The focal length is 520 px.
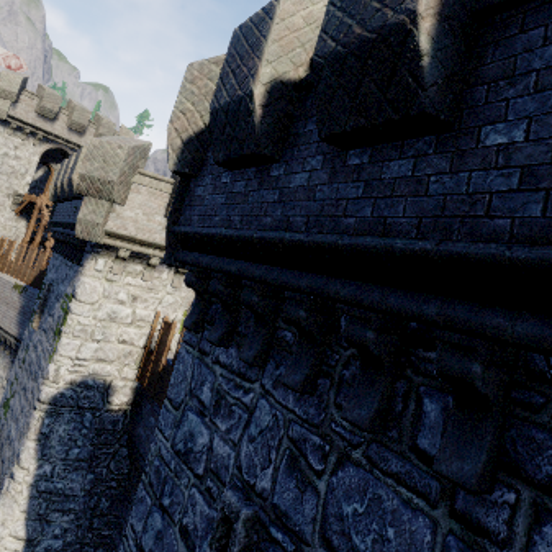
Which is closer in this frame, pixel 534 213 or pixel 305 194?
pixel 534 213

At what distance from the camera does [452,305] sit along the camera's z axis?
312 cm

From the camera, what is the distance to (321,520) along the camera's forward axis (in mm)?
4446

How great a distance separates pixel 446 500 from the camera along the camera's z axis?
3.41 m

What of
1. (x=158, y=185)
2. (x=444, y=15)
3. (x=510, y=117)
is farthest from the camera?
(x=158, y=185)

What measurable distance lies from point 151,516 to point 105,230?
36.4 feet

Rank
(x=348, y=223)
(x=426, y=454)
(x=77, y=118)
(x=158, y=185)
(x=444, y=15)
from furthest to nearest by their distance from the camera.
(x=77, y=118) → (x=158, y=185) → (x=348, y=223) → (x=426, y=454) → (x=444, y=15)

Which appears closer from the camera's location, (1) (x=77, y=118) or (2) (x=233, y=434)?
(2) (x=233, y=434)

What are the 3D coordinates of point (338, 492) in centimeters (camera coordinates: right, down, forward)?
(51, 163, 434)

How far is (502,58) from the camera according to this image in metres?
3.03

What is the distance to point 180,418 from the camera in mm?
7456

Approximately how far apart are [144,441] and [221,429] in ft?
37.2

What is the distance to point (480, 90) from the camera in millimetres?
3141

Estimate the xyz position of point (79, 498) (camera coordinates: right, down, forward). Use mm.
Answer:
(-5782, 6519, 17969)

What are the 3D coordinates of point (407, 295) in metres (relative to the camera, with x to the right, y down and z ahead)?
(0.90, 0.12, 3.51)

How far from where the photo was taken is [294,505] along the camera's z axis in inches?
190

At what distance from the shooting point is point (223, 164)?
6474 millimetres

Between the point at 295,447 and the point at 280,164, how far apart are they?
2758mm

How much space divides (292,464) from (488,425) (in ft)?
7.55

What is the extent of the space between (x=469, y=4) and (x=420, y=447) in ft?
10.0

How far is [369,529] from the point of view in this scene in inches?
156

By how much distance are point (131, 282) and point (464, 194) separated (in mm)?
16017

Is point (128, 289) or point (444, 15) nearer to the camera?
point (444, 15)
